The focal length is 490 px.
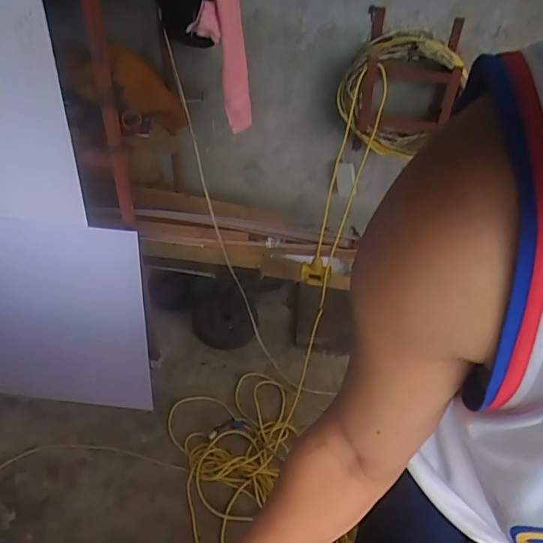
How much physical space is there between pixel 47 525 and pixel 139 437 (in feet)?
0.990

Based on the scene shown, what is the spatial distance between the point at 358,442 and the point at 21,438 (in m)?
1.350

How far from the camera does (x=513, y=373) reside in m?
0.253

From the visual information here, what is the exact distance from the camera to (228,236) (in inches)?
55.09

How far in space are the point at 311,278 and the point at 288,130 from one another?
0.524m

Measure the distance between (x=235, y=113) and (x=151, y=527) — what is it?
3.548ft

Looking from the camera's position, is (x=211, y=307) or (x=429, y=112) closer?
(x=429, y=112)

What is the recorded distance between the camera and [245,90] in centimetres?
123.3

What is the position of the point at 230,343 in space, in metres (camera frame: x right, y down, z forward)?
(-0.140, 0.248, 1.668)

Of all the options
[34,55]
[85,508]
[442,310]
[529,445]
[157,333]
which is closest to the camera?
[442,310]

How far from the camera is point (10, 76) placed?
105.9 cm

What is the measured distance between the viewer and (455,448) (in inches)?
18.16

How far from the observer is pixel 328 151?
64.03 inches

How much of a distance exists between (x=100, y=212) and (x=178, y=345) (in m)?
0.504

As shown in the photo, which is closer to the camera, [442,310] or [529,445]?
[442,310]

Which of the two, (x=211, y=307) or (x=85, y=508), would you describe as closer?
(x=85, y=508)

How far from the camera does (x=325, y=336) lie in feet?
5.292

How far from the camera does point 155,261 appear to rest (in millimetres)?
1354

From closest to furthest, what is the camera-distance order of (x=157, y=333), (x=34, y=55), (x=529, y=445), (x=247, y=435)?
(x=529, y=445) < (x=34, y=55) < (x=247, y=435) < (x=157, y=333)

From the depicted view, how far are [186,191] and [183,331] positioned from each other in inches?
19.10

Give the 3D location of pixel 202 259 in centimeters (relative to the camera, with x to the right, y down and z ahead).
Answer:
(-19.6, -3.3, 138.0)

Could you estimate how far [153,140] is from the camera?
1.171m

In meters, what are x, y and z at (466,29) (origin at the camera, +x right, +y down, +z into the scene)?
(0.511, -0.635, 1.280)
